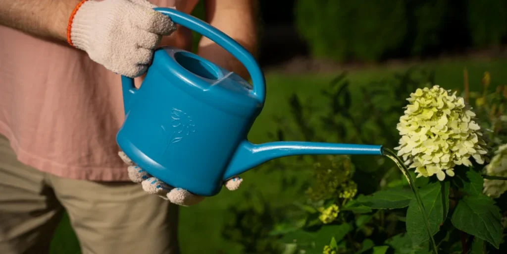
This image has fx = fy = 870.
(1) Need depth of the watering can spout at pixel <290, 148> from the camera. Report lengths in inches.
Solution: The watering can spout at pixel <290, 148> sits about 47.1 inches away.
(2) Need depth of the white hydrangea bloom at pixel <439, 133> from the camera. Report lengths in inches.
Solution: The white hydrangea bloom at pixel <439, 133> sits about 46.4 inches away.
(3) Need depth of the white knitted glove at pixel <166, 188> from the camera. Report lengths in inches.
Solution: The white knitted glove at pixel <166, 188> sits about 49.5 inches away.
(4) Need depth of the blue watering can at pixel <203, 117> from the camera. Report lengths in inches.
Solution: The blue watering can at pixel <203, 117> sits about 47.8 inches away.
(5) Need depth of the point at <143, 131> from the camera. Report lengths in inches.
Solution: The point at <143, 131> sits about 48.9 inches away.
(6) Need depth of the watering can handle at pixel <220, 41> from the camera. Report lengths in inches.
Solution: The watering can handle at pixel <220, 41> sits about 47.9 inches away.
